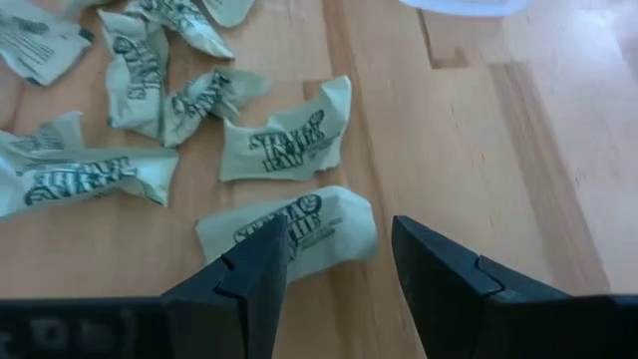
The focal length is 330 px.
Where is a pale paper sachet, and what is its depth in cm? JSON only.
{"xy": [286, 150], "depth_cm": 12.2}
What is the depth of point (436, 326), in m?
0.08
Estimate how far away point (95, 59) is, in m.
0.14
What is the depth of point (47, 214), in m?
0.12
